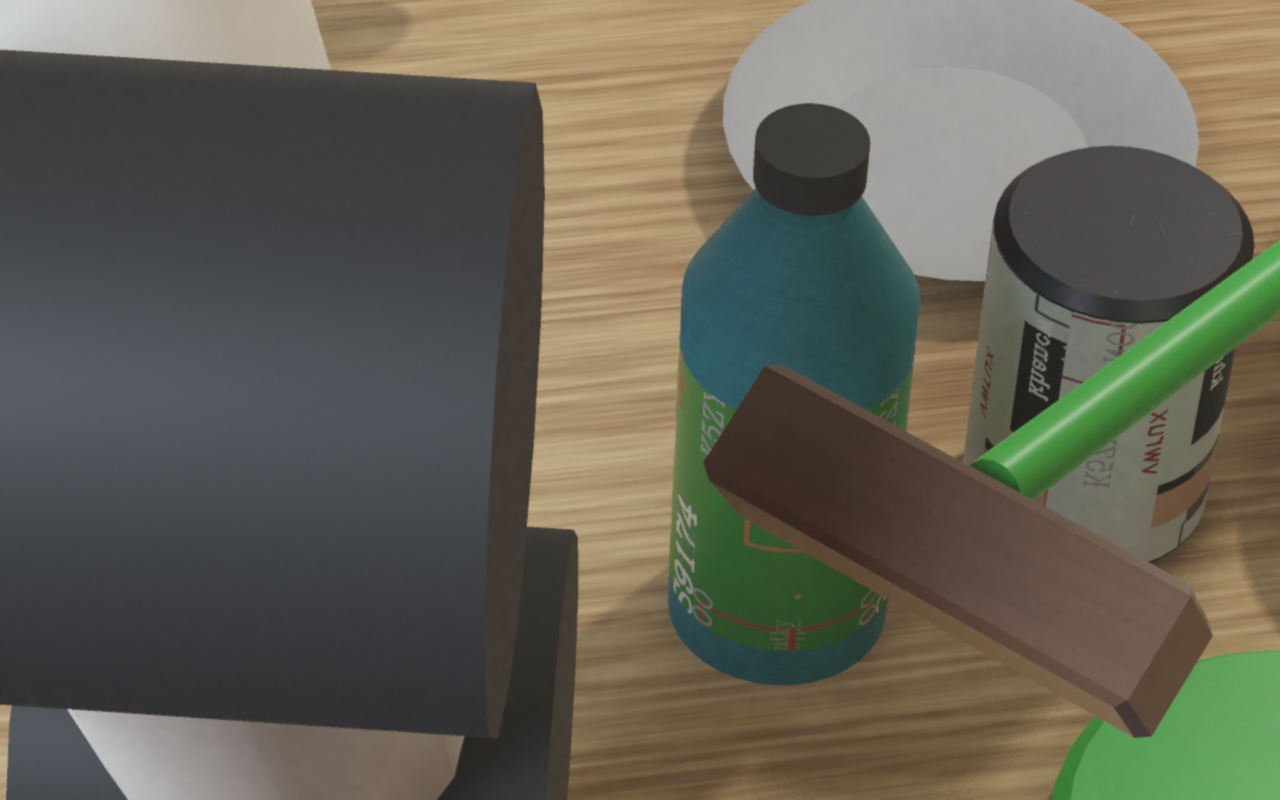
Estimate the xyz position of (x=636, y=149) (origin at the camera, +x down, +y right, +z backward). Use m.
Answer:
(-0.084, -0.001, -1.200)

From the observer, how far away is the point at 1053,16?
1233 mm

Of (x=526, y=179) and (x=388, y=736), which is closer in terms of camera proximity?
(x=526, y=179)

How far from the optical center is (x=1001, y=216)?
1.016 meters

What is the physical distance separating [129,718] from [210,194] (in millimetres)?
125

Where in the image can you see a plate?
(959, 104)

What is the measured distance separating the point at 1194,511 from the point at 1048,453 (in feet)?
1.411

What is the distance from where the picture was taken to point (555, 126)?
1.207 m

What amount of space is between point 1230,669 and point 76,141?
561mm

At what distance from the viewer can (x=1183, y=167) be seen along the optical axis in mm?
1031

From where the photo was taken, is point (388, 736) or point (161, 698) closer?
point (161, 698)

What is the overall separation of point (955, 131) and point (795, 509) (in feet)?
1.913

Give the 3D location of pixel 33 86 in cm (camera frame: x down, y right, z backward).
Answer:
(-4.7, -9.1, -53.7)

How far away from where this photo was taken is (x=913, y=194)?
1.181 m

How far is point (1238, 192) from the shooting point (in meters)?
1.192

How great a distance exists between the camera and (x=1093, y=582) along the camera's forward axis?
0.616m

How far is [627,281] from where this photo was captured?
1153mm

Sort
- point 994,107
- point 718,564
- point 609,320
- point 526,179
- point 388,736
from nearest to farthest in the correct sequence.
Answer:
point 526,179 → point 388,736 → point 718,564 → point 609,320 → point 994,107
